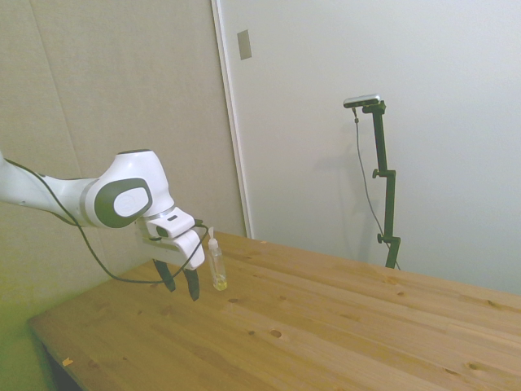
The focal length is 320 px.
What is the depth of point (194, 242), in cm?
65.9
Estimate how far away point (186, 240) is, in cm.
64.6
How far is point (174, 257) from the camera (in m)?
0.69
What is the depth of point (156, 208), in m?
0.65
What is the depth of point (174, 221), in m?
0.65
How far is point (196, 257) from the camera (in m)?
0.66
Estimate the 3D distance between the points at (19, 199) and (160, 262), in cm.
31.3
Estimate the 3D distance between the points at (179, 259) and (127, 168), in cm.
21.6
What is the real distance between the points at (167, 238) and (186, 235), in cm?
4.2
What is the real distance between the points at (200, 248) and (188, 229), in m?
0.05
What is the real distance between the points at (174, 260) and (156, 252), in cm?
6.3
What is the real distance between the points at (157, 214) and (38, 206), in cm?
20.4
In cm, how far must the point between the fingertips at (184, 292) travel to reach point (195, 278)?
7.4
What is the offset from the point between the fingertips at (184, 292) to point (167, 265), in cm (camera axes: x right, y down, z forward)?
-4.3, -6.4, 0.8
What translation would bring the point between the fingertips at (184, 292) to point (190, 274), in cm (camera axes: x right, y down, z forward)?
2.8, -5.7, -6.0
